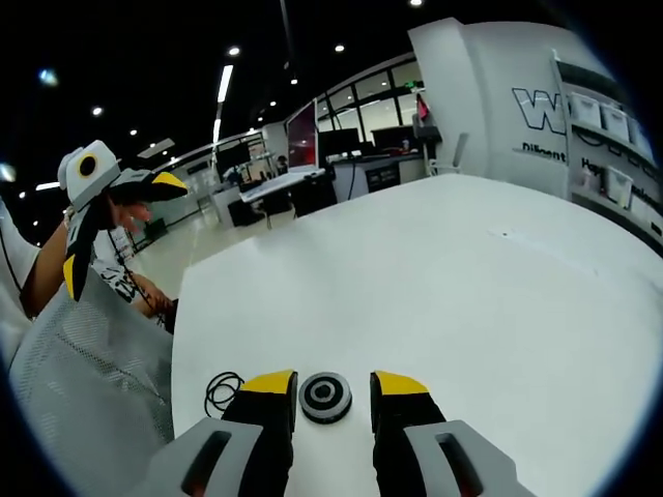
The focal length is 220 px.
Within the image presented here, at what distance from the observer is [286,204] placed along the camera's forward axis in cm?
347.5

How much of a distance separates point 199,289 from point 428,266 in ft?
1.356

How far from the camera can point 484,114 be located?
121.0 cm

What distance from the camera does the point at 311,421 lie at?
0.145 m

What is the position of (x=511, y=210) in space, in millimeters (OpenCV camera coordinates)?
(470, -141, 429)

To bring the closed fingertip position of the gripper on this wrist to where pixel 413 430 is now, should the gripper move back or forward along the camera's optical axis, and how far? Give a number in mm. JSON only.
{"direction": "back", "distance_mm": 76}

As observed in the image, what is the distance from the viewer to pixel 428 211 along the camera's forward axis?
492mm

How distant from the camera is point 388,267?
0.320 metres

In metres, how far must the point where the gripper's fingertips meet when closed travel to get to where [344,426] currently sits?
0.067

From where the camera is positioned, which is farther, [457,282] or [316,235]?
[316,235]

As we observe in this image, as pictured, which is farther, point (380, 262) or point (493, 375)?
point (380, 262)

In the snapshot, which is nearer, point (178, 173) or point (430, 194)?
point (430, 194)

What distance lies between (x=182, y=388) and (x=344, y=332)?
0.673 feet

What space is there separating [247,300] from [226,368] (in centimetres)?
12.5

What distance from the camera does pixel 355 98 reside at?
3158 mm

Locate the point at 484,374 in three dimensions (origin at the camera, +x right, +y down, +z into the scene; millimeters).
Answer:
(133, 98, 142)

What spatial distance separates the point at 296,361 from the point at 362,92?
4.240 metres

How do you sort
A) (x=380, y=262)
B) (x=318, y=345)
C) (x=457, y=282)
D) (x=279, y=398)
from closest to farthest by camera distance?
1. (x=279, y=398)
2. (x=318, y=345)
3. (x=457, y=282)
4. (x=380, y=262)

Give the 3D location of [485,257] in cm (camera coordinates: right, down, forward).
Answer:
(24.1, -1.0, 28.9)

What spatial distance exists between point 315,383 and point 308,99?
517.4 cm

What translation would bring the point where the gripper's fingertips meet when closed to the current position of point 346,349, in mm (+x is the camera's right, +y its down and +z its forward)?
(8, 24, 82)

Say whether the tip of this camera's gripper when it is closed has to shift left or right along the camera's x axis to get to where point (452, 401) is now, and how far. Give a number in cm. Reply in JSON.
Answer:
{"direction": "right", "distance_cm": 9.1}

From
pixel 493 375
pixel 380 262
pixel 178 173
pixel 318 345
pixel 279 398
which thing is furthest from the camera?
pixel 178 173

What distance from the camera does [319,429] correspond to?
138 millimetres

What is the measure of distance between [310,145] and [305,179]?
0.407ft

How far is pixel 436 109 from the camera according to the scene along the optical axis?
1623 millimetres

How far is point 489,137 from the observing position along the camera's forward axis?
4.175ft
